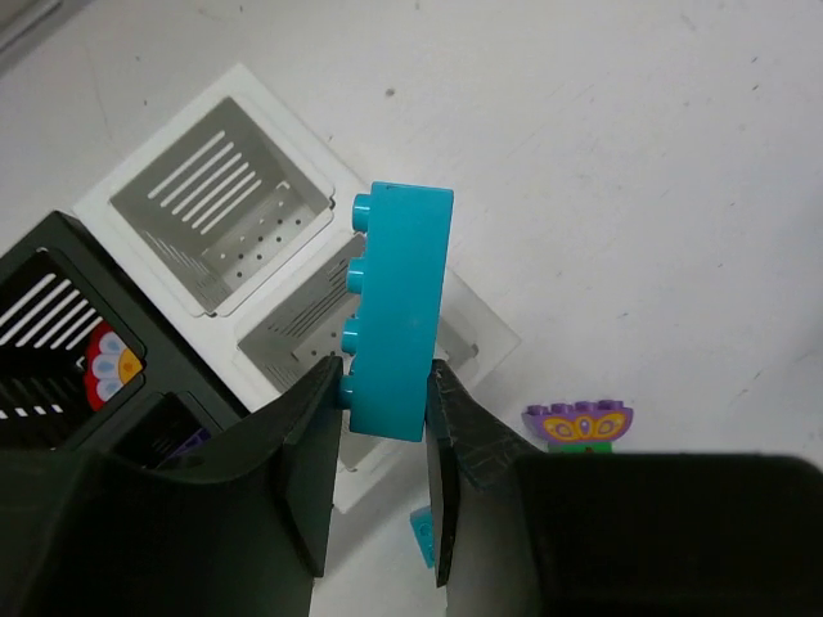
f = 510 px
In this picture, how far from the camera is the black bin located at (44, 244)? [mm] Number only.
231
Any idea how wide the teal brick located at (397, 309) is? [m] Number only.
0.021
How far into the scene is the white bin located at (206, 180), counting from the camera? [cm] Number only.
27.7
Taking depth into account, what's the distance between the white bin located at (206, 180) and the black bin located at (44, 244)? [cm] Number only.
8.5
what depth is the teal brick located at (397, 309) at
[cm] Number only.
12.8
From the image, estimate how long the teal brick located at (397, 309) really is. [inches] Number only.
2.5
